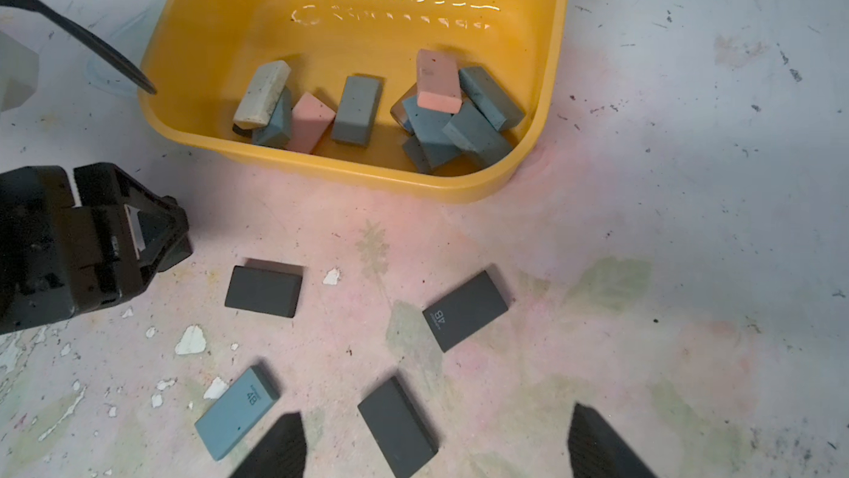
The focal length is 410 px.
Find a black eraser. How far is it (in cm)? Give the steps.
Location: (471, 305)
Edges: (432, 332), (497, 288)
Size in pixels = sqrt((497 - 432)^2 + (332 - 288)^2) = 78 px
True size: about 4.4 cm
Depth = focal length * true size / size in pixels = 410 * 4.4 / 78 = 23.1 cm
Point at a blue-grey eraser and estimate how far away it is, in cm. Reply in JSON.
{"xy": [248, 399], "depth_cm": 24.2}
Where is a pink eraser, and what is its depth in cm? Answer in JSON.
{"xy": [439, 87], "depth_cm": 23.9}
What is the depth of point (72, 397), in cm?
27.1
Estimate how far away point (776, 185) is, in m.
0.24
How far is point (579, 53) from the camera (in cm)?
28.2
